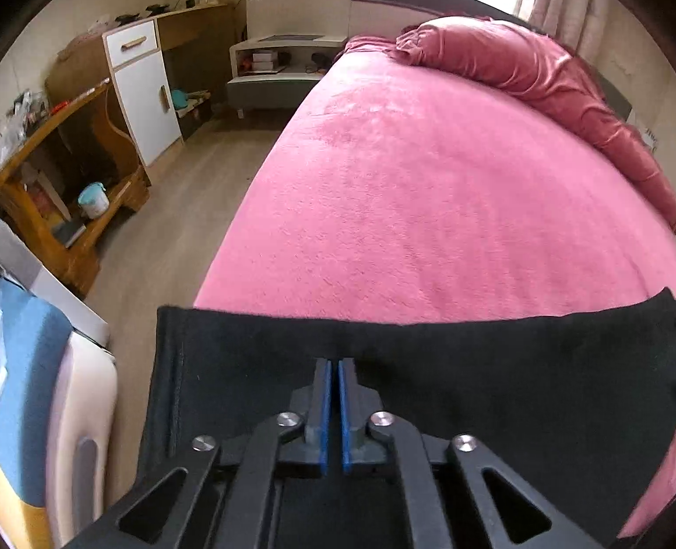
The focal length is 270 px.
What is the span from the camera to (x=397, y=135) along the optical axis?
256 millimetres

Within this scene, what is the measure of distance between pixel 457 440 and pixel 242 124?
145.0 centimetres

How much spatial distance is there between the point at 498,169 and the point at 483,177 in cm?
4.0

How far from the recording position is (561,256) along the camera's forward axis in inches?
6.97

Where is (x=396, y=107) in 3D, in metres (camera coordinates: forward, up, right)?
(0.304, 0.224, 0.078)

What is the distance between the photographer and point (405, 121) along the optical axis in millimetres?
278

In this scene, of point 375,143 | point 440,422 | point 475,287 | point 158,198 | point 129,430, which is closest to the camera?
point 440,422

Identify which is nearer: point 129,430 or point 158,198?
point 129,430

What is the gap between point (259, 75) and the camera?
3.184ft

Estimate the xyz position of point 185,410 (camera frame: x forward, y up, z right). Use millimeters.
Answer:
(106, -67, -76)

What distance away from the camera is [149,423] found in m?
0.099

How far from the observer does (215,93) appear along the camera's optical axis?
1.120 meters

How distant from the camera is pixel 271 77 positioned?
951 millimetres

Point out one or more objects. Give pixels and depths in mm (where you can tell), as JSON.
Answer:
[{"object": "pink bed cover", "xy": [428, 197], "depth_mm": 200}, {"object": "small teal-lidded tub", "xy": [93, 200]}, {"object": "black pants", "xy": [493, 373], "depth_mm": 120}]

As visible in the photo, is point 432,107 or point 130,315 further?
point 130,315

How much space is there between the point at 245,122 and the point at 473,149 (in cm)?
126.8

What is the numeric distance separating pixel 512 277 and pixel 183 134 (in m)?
1.418

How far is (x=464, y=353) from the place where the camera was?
12.6 centimetres
